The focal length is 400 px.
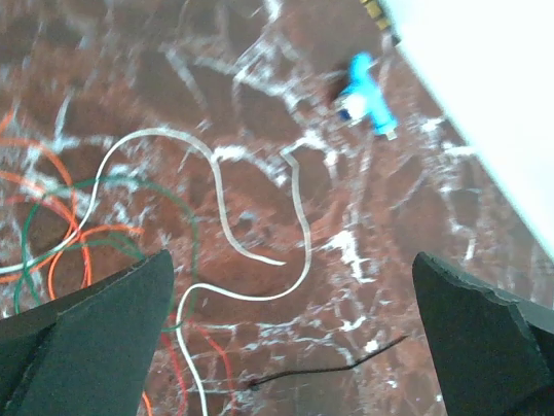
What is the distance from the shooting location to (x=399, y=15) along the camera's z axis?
53.9 cm

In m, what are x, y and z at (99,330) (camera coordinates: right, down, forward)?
(-0.041, 0.028, 0.095)

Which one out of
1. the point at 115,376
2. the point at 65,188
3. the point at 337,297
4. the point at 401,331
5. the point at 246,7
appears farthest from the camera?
the point at 401,331

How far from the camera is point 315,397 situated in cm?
42.1

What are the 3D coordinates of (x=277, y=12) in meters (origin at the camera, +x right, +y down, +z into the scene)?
(0.000, -0.205, 0.422)

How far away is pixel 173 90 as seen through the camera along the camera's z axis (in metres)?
0.348

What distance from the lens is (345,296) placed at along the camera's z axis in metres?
0.457

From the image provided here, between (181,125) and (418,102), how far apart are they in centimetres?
37.0

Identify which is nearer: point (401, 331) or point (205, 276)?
point (205, 276)

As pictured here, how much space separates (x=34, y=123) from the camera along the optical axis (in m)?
0.285

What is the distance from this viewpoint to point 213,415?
1.154 feet

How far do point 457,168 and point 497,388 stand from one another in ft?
1.958

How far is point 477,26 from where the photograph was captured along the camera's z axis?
0.501 meters

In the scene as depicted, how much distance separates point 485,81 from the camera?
0.564 metres

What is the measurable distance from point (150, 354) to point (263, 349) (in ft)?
0.904

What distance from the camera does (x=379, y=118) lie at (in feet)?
1.588

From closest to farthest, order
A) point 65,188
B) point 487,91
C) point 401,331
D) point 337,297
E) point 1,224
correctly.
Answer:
point 1,224
point 65,188
point 337,297
point 401,331
point 487,91

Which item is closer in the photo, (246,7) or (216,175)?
(216,175)

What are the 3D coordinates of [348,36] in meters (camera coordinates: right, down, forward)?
(0.088, -0.210, 0.488)

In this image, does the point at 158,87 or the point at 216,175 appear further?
the point at 216,175

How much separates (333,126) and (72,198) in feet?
0.932

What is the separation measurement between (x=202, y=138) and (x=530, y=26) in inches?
16.54

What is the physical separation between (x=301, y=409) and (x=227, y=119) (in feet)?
0.979
